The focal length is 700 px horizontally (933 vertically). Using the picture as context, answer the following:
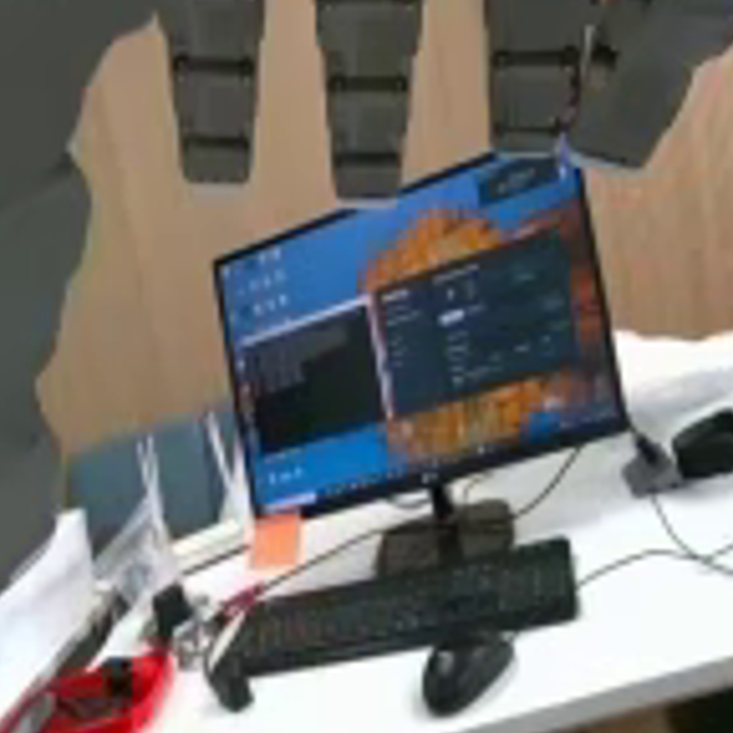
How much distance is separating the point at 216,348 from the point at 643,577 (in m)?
2.13

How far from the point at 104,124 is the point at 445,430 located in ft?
7.16

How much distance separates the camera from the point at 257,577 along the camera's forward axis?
114.3 cm

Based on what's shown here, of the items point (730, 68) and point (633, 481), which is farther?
point (730, 68)

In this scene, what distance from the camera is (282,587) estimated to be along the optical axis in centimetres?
106.5

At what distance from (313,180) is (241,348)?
1688 mm

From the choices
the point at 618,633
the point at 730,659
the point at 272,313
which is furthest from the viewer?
the point at 272,313

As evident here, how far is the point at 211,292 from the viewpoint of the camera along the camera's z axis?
270.3 cm

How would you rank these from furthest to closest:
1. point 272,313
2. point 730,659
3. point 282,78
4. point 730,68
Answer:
point 282,78 > point 730,68 > point 272,313 > point 730,659

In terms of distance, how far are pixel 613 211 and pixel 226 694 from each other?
2.00m

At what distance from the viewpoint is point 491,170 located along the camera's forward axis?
991mm

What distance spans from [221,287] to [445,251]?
1.123 feet

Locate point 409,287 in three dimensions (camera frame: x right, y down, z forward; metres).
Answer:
(0.061, -0.084, 1.012)

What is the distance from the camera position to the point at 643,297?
2414mm

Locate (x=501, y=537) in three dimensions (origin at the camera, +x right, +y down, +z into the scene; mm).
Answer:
(183, 176, 961)

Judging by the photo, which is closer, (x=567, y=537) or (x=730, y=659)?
(x=730, y=659)

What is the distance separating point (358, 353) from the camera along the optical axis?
1.02 meters

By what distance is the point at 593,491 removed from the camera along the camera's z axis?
1.05 metres

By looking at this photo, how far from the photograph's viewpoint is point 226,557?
130.1 centimetres

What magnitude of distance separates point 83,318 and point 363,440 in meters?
2.04

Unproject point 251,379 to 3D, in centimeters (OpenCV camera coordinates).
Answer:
(-17.5, 1.5, 105.8)

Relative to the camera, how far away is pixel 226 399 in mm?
2681

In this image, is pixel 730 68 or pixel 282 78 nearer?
pixel 730 68
